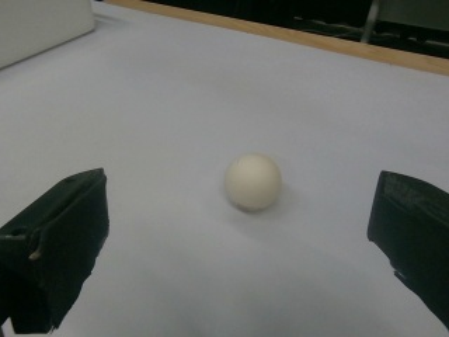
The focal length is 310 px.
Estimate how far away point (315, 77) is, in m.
0.354
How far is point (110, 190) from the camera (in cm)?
24.1
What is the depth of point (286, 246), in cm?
19.9
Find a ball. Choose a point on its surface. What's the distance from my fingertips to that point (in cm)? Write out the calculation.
Where the fingertips would meet: at (231, 186), depth ~ 11.2 cm
Ball: at (253, 183), depth ~ 19.8 cm
Ahead = object depth - fingertip depth = 19.8 - 11.2 = 8.6 cm
Right of the fingertips ~ 2.1 cm
Down from the fingertips ~ 0.3 cm
Straight-line distance = sqrt(ahead**2 + right**2 + down**2) = sqrt(8.6**2 + 2.1**2 + 0.3**2) = 8.9 cm
